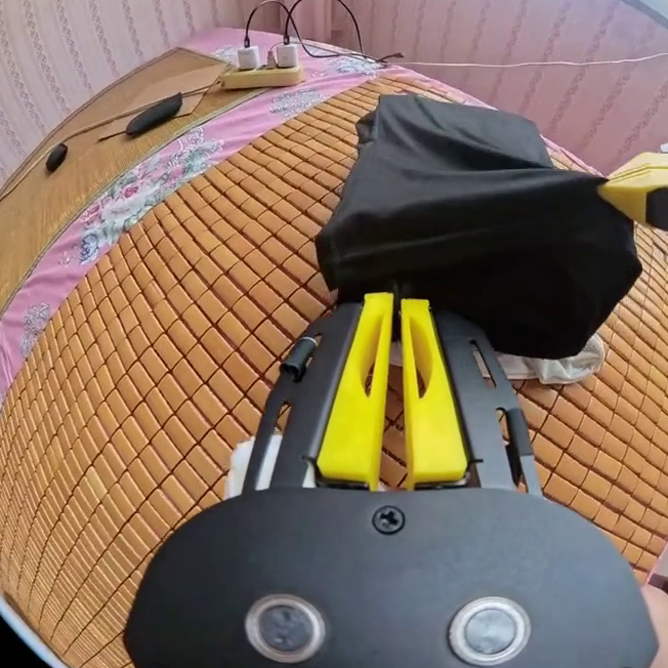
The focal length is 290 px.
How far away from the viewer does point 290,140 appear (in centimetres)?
47.1

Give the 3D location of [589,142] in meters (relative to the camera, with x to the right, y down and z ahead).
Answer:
(1.001, -0.757, 0.671)

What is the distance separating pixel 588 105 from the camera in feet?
1.829

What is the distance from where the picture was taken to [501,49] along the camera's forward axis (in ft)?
2.108

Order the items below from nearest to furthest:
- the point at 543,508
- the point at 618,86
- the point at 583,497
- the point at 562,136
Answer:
the point at 543,508
the point at 583,497
the point at 618,86
the point at 562,136

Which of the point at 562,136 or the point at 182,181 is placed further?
the point at 562,136

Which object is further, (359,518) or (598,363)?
(598,363)

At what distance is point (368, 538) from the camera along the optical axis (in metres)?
0.049

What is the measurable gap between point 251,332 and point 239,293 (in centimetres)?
5.8

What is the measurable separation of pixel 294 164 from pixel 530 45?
1114 millimetres

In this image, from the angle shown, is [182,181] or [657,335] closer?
[657,335]

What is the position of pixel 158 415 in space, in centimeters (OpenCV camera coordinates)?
(-22.7, 10.7, 33.7)

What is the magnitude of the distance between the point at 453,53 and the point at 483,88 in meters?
0.221

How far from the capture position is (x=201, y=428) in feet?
1.071

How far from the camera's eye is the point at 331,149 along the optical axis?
448 millimetres

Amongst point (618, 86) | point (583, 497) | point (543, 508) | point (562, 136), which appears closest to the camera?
point (543, 508)

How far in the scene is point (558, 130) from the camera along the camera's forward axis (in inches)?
29.18

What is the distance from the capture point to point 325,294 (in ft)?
1.166

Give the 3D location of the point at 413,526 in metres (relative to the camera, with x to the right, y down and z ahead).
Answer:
(0.013, 0.038, 0.049)

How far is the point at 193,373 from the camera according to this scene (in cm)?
34.8

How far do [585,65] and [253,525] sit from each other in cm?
137.5

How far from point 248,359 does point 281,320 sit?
0.200 feet

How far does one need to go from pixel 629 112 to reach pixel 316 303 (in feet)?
4.244
